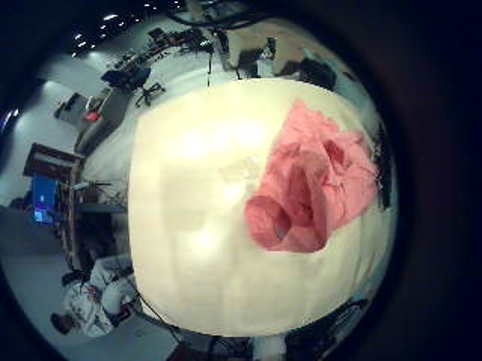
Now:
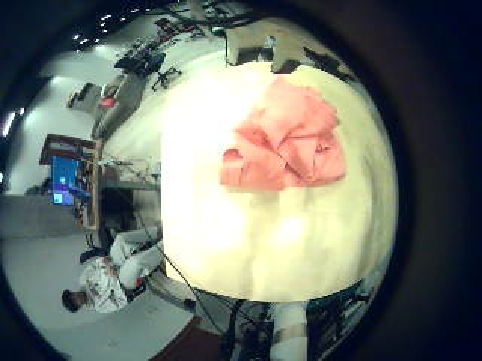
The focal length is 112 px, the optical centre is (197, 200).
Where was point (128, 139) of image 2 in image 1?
[109, 156]
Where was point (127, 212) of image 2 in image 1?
[107, 235]
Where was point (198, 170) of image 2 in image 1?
[162, 216]
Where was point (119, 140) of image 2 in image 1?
[101, 156]
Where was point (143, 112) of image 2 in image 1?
[125, 128]
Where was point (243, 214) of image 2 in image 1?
[209, 267]
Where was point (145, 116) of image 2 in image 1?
[126, 134]
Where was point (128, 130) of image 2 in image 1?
[110, 147]
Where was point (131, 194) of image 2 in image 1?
[110, 217]
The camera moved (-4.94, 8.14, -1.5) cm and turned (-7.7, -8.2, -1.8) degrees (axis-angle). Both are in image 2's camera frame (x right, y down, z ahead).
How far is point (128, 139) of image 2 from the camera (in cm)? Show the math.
In image 1: (109, 156)
Lens distortion: too large to triangulate
Estimated depth ≈ 194.6 cm
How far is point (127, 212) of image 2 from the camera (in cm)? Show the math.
In image 1: (107, 235)
Lens distortion: too large to triangulate
Estimated depth ≈ 183.2 cm
